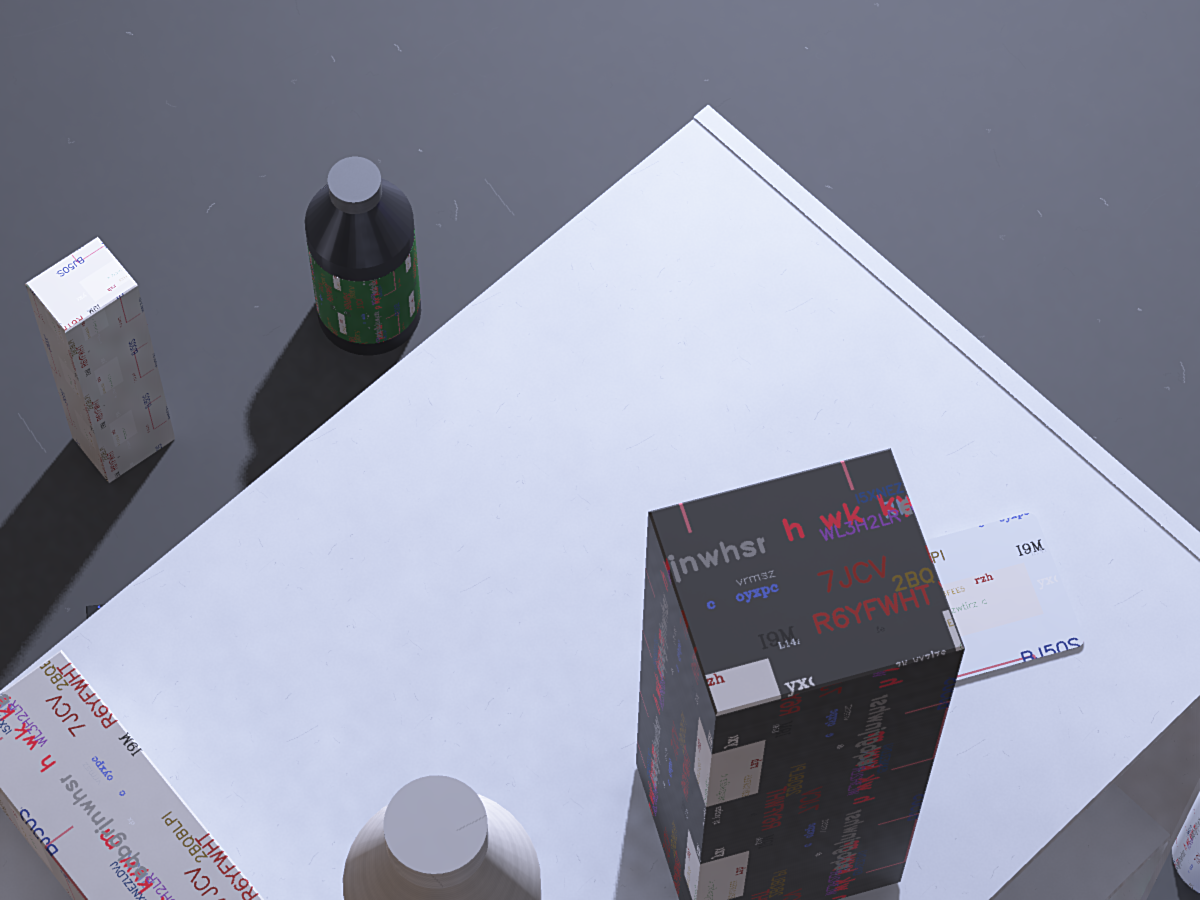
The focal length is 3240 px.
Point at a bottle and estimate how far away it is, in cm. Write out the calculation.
Pixel: (363, 259)
Opposite edges: (310, 261), (416, 250)
Apparent size = sqrt((416 - 310)**2 + (261 - 250)**2) = 107 px
Physical size ~ 6.1 cm
Depth = focal length * physical size / apparent size = 3240 * 6.1 / 107 = 184.7 cm
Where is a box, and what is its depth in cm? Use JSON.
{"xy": [792, 683], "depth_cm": 91.1}
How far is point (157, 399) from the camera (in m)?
1.862
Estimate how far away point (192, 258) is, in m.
1.970
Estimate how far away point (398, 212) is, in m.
1.848
